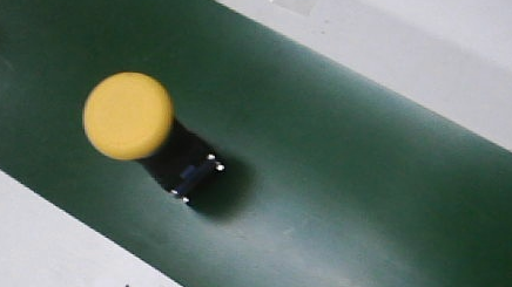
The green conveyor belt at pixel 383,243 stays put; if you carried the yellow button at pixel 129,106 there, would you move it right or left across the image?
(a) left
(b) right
b
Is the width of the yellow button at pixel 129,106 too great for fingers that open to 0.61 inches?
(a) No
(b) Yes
b
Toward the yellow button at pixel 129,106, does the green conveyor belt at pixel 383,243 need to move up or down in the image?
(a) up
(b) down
a
